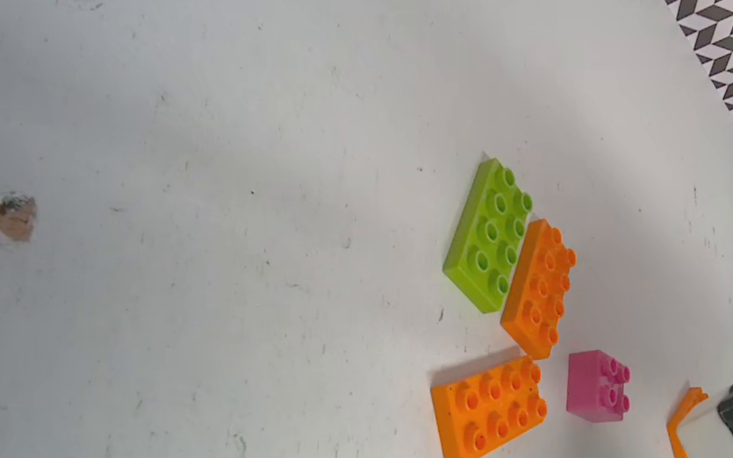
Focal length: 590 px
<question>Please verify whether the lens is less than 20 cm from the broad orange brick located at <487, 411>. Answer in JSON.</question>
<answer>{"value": false}</answer>
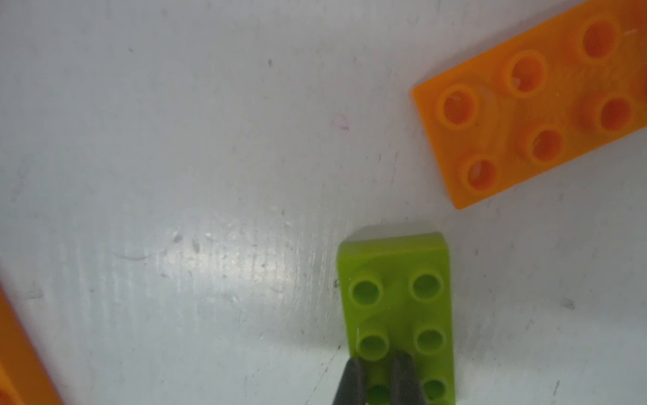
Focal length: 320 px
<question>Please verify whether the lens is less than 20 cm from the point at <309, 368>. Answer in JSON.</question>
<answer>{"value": true}</answer>
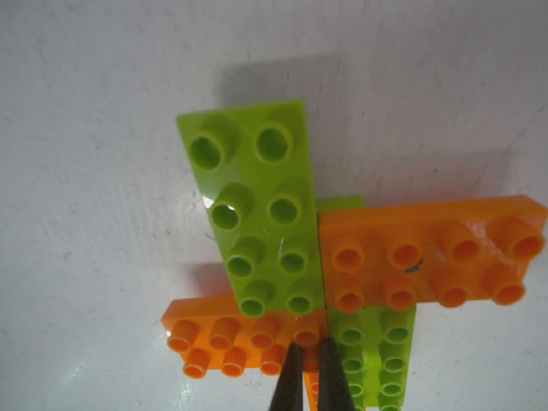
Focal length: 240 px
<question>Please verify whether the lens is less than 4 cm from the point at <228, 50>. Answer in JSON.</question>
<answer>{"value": false}</answer>
